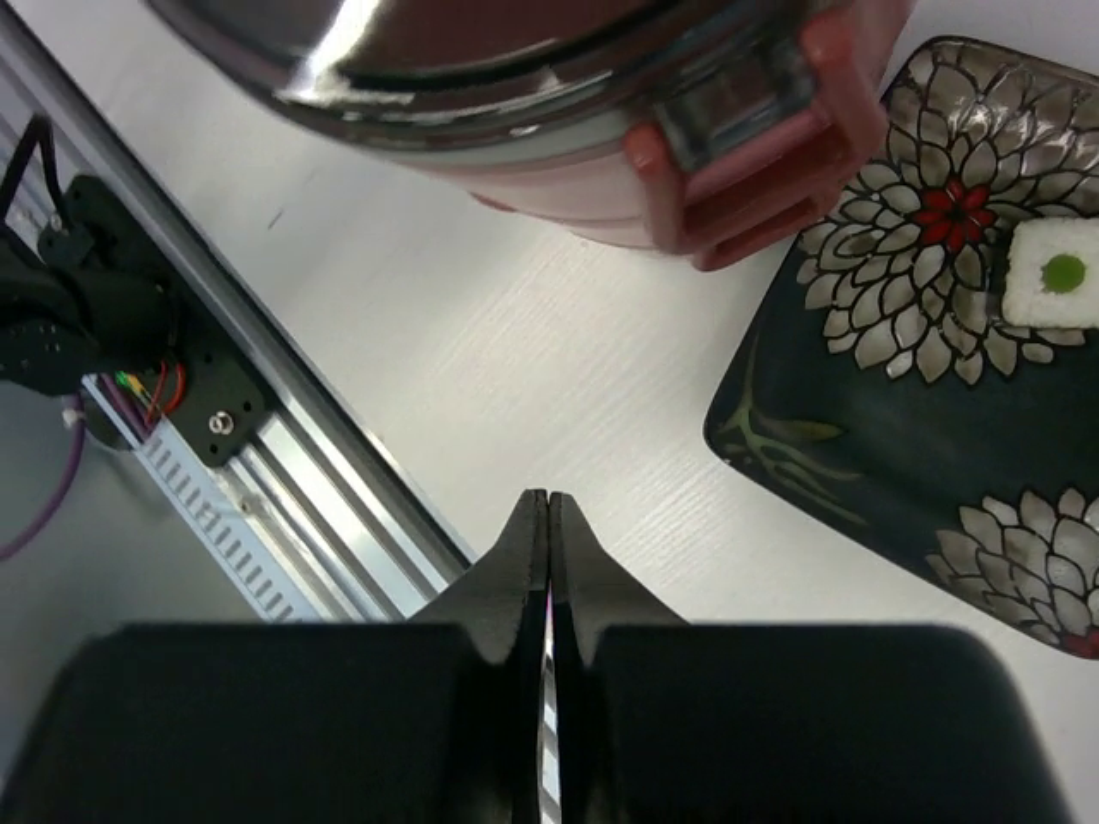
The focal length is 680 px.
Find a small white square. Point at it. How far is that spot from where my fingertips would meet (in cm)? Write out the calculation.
Where the fingertips would meet: pixel (548, 507), depth ~ 14.9 cm
Small white square: pixel (1051, 292), depth ~ 24.9 cm
Forward = object depth - fingertip depth = 24.9 - 14.9 = 10.0 cm
Right of the fingertips ~ 18.8 cm
Down from the fingertips ~ -6.7 cm
Total distance = sqrt(forward**2 + right**2 + down**2) = sqrt(10.0**2 + 18.8**2 + (-6.7)**2) = 22.3 cm
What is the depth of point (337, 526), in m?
0.41
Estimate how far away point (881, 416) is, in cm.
29.2
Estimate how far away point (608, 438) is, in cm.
34.4
